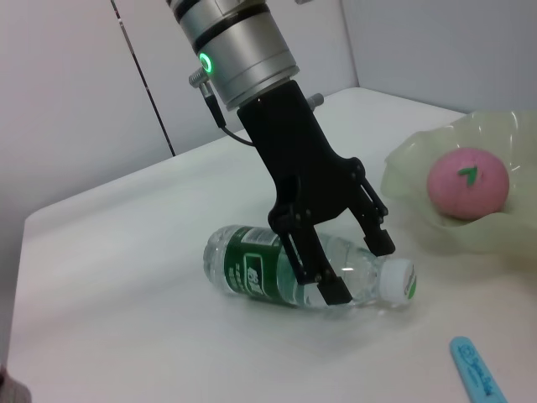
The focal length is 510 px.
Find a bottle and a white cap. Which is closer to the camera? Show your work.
Bottle: pixel (245, 258), depth ≈ 40.6 cm
White cap: pixel (398, 274), depth ≈ 36.3 cm
Compare the depths: 36.3 < 40.6
Closer to the camera: white cap
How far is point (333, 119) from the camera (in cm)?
79.5
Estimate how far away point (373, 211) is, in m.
0.356
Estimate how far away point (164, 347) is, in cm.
42.1
